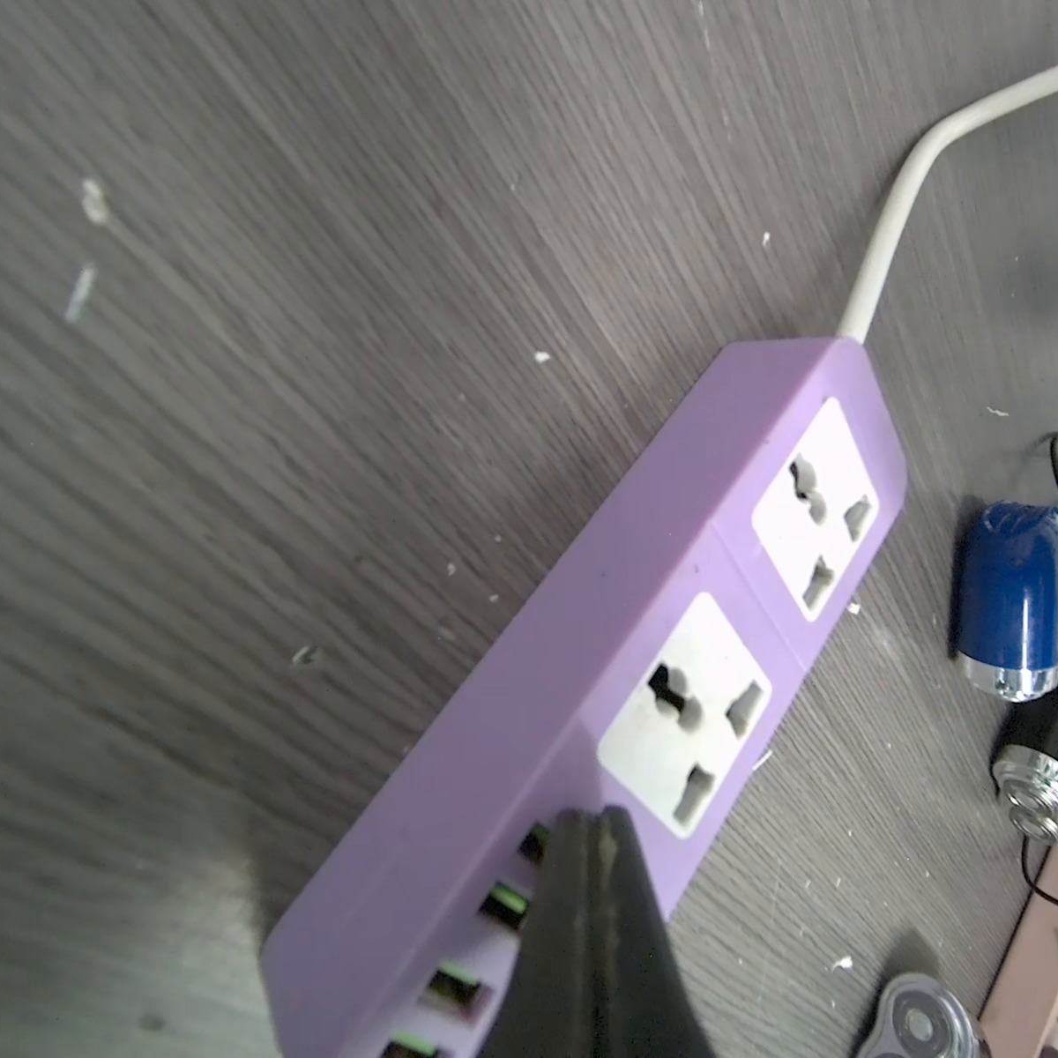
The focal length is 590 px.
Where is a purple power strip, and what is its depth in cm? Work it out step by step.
Pixel: (544, 660)
Opposite edges: (494, 641), (725, 821)
Size in pixels = sqrt((725 - 494)^2 + (821 - 641)^2) = 293 px
True size: about 5.2 cm
Depth = focal length * true size / size in pixels = 590 * 5.2 / 293 = 10.5 cm
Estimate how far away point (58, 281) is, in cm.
7.3
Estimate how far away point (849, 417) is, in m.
0.119
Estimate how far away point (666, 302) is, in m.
0.130
